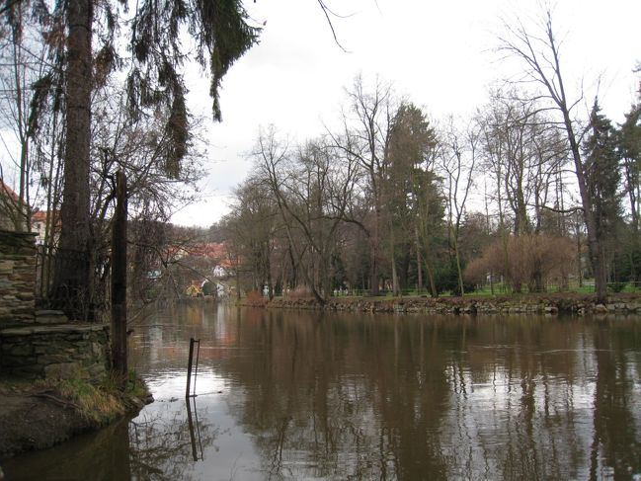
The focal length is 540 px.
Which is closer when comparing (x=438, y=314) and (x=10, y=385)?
(x=10, y=385)

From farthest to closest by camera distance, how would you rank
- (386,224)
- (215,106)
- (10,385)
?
1. (386,224)
2. (215,106)
3. (10,385)

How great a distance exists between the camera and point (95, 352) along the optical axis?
8536 mm

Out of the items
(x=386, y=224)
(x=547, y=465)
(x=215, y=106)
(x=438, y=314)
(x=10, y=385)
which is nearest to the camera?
(x=547, y=465)

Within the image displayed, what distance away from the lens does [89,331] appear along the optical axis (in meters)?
8.43

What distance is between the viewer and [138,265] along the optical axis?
1066 cm

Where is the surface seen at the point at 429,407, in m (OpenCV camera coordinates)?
(1.79, 2.74, 8.82)

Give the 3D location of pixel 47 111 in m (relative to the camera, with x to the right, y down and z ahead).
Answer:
(-4.73, -2.25, 9.31)

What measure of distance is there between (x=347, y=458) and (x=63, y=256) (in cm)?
609

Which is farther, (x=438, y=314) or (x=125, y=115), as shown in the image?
(x=438, y=314)

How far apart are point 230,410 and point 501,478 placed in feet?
16.1

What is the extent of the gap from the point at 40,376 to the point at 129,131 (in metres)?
6.19

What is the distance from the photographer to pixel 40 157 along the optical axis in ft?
34.4

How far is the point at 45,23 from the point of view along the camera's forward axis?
24.9ft

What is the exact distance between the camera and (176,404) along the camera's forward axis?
9.64 meters

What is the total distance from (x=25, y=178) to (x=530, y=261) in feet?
89.1

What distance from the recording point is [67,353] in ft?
26.4

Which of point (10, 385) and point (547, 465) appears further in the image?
point (10, 385)

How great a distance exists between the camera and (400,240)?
1676 inches

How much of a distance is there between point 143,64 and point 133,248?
3644 mm

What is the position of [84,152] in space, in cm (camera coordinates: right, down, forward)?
(-430, -160, 978)

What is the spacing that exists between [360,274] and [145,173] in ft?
156

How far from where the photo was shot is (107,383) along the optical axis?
879 cm
